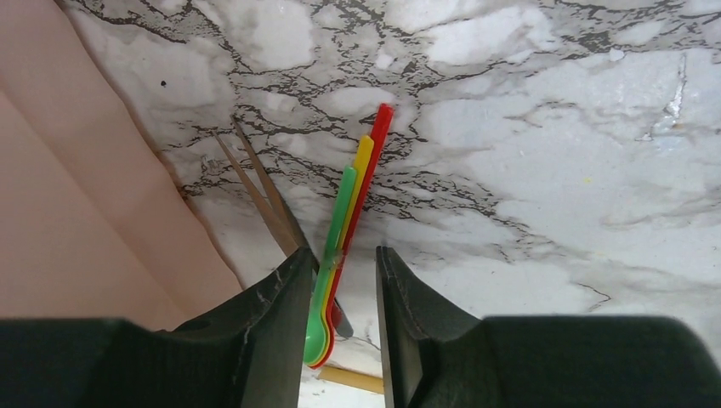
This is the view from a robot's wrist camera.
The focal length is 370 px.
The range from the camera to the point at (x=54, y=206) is 10.3cm.
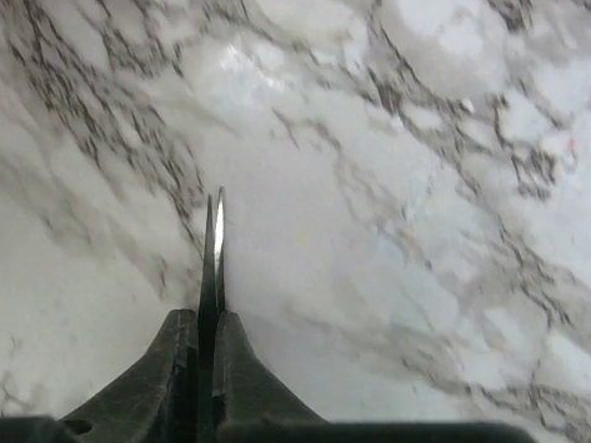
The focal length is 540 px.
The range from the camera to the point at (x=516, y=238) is 14.8cm.
